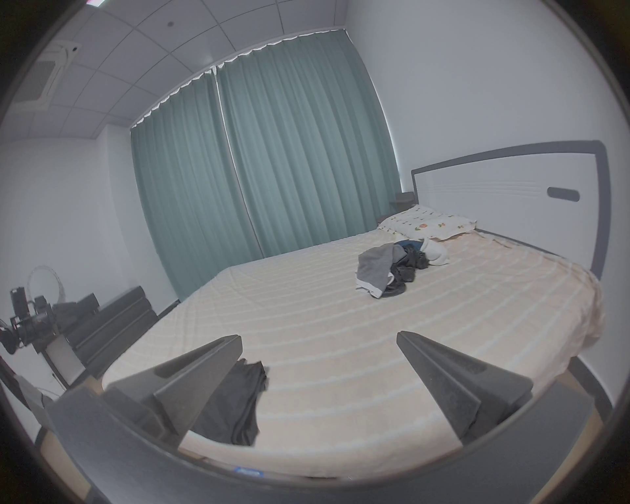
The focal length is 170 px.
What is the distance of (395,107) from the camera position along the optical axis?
1203mm

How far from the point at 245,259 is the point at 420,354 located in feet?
6.830

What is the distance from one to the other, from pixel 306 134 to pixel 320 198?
2.282ft

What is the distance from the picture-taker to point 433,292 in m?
0.504

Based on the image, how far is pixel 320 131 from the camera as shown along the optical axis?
5.025 feet

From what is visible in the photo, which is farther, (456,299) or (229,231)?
(229,231)

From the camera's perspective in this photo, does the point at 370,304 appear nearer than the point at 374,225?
Yes

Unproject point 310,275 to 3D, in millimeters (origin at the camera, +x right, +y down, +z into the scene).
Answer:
(-26, 130, 942)

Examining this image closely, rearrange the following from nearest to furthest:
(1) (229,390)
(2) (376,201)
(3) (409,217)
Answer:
1. (1) (229,390)
2. (3) (409,217)
3. (2) (376,201)

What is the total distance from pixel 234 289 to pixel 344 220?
1.294 metres

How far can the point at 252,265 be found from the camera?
151.5 centimetres

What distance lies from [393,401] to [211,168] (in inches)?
90.52

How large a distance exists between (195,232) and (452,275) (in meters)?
2.430

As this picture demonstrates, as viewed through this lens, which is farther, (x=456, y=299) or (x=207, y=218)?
(x=207, y=218)

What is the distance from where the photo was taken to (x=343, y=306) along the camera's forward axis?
1.967 feet

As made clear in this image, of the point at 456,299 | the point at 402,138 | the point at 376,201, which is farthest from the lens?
the point at 376,201

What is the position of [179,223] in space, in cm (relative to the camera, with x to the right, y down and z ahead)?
(-174.1, -37.3, 181.2)

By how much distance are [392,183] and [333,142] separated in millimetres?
777

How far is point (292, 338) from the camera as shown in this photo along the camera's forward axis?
50.3cm

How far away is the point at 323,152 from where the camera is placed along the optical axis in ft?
5.260

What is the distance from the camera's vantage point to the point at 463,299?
41.7cm

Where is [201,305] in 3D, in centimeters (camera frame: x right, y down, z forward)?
(-69.0, 32.3, 89.8)

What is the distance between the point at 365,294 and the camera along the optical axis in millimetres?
628
